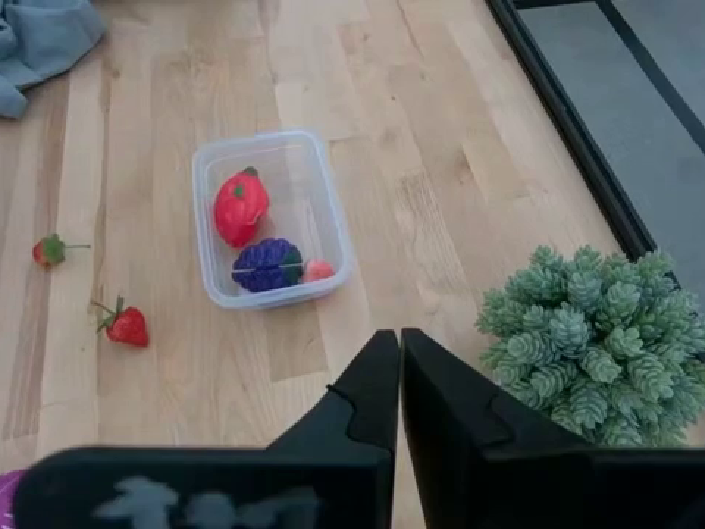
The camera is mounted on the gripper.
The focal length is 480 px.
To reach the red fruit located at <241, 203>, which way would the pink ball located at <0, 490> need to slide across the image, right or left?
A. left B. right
B
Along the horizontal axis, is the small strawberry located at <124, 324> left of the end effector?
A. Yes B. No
A
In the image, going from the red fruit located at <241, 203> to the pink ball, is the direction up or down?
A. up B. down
B
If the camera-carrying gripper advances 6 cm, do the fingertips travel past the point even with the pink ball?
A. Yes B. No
B
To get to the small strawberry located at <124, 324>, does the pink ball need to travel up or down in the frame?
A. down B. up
B
